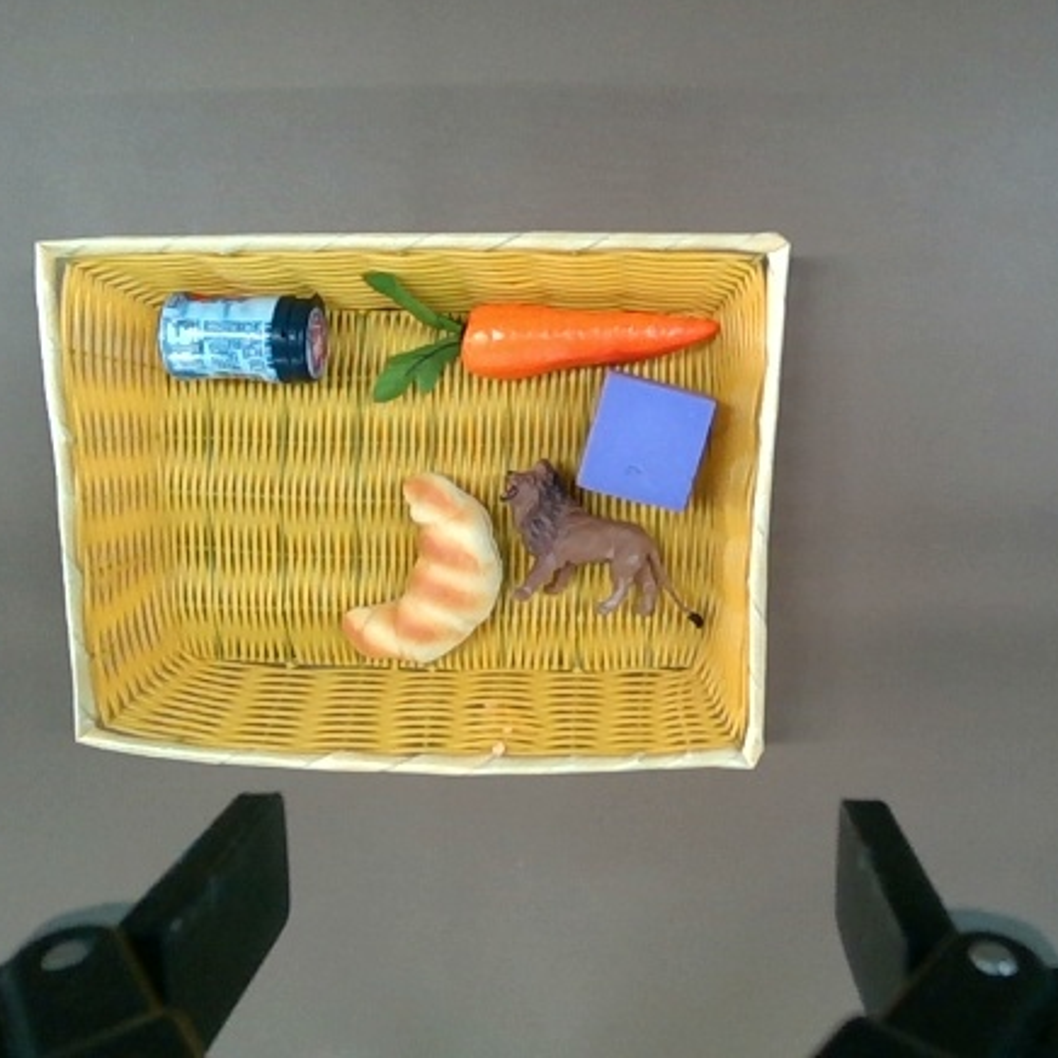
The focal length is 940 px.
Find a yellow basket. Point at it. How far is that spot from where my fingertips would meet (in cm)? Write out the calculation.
Where the fingertips would meet: at (573, 821), depth ≈ 16.4 cm
Yellow basket: at (231, 513), depth ≈ 56.0 cm
Forward = object depth - fingertip depth = 56.0 - 16.4 = 39.6 cm
Right of the fingertips ≈ -23.0 cm
Down from the fingertips ≈ -4.0 cm
Total distance = √(forward² + right² + down²) = √(39.6² + (-23.0)² + (-4.0)²) = 46.0 cm
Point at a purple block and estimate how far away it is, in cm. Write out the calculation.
Position in the image: (646, 440)
Edge pixels: (631, 498), (663, 384)
Size in the image = √((663 - 631)² + (498 - 384)²) = 118 px
Real size ≈ 6.3 cm
Depth = focal length · real size / size in the image = 940 · 6.3 / 118 = 50.2 cm
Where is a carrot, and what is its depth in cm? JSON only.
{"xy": [508, 340], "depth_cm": 51.4}
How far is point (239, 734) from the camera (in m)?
0.52
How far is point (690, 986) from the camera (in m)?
0.60
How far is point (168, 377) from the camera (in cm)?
55.0
